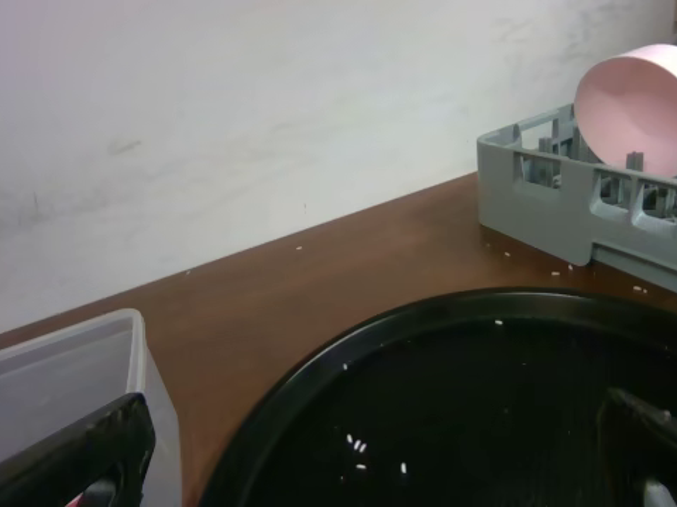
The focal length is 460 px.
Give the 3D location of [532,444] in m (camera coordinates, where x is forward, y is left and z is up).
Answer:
(0.271, -0.119, -0.118)

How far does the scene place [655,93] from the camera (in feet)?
1.12

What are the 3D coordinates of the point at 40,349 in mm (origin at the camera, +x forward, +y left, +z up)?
(325, 200, -65)

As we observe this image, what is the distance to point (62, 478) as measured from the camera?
2.88 inches

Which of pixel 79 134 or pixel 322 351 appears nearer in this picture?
pixel 322 351

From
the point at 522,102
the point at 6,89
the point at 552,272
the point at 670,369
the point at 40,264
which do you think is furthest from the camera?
the point at 522,102

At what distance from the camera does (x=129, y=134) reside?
1.797 ft

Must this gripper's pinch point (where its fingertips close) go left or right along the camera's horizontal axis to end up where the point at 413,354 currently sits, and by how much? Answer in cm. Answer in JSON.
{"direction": "right", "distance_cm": 5.4}

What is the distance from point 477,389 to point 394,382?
0.06 m

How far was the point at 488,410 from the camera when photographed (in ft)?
0.99

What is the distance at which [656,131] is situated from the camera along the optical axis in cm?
35.8

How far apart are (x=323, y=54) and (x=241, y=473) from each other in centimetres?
48.5

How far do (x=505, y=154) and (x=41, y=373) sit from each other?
0.45m

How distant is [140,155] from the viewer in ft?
1.83

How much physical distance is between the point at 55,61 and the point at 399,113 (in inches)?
15.91

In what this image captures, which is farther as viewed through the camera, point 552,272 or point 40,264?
point 40,264

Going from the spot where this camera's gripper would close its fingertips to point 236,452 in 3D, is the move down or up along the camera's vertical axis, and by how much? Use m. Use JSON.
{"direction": "down", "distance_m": 0.095}

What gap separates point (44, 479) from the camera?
0.228ft

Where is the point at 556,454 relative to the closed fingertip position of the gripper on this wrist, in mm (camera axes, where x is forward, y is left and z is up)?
(166, -123, -86)

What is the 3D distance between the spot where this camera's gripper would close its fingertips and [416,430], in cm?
22.8

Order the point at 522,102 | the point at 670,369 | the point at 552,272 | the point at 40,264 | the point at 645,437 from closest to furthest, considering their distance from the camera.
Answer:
the point at 645,437 → the point at 670,369 → the point at 552,272 → the point at 40,264 → the point at 522,102

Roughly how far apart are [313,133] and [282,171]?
2.55 inches

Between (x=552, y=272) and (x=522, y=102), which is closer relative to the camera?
(x=552, y=272)

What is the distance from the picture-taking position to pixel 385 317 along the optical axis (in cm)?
38.5

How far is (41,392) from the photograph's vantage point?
33.3 centimetres

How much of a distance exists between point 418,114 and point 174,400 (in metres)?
0.48

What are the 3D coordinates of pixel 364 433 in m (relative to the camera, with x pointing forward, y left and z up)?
(0.310, -0.018, -0.122)
